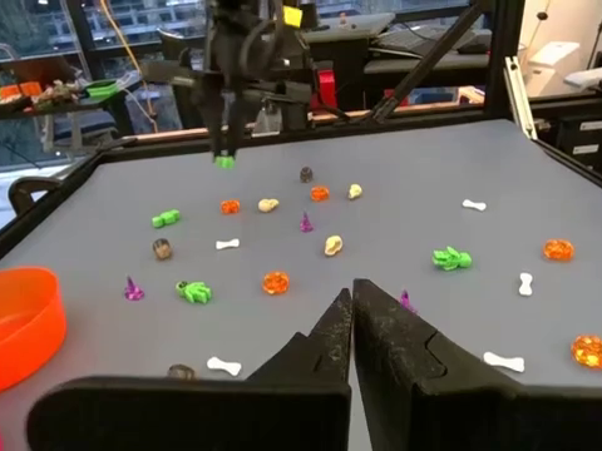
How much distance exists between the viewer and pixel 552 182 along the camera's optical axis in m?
0.50

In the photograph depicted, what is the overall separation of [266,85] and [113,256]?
0.840ft

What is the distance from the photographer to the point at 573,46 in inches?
121.52

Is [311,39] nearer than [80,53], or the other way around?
[311,39]

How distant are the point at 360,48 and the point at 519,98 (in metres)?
0.47

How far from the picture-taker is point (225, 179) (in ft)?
2.01

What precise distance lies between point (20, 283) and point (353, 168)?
42.8 centimetres

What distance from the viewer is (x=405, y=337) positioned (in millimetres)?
71

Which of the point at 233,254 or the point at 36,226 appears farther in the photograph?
the point at 36,226

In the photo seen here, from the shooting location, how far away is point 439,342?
0.228 feet

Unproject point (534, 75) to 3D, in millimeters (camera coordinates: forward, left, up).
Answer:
(3190, -1854, 1188)

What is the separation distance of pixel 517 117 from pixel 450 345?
72.8 centimetres

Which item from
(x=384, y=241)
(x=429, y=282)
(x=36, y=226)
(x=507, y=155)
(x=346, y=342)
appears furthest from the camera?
(x=507, y=155)

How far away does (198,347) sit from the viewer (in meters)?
0.32

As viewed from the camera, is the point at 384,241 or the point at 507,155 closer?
the point at 384,241

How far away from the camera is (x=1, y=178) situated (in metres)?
3.43

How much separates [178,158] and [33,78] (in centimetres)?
187.9

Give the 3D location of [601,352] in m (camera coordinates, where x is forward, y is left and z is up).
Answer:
(0.265, -0.200, -0.085)

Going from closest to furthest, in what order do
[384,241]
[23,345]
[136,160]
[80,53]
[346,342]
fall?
1. [346,342]
2. [23,345]
3. [384,241]
4. [136,160]
5. [80,53]

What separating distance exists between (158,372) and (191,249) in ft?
0.56

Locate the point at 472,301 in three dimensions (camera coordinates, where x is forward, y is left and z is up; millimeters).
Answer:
(328, -139, -62)

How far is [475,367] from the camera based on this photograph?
0.06 meters

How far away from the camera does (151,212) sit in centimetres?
54.3
